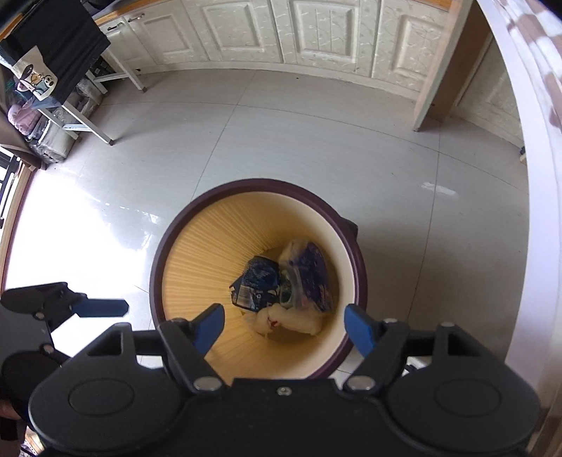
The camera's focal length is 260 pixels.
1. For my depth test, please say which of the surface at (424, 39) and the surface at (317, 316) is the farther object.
surface at (424, 39)
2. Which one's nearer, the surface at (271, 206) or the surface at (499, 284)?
surface at (271, 206)
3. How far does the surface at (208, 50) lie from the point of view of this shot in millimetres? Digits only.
855
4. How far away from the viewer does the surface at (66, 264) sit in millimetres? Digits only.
924
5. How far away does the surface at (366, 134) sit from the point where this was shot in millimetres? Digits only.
817
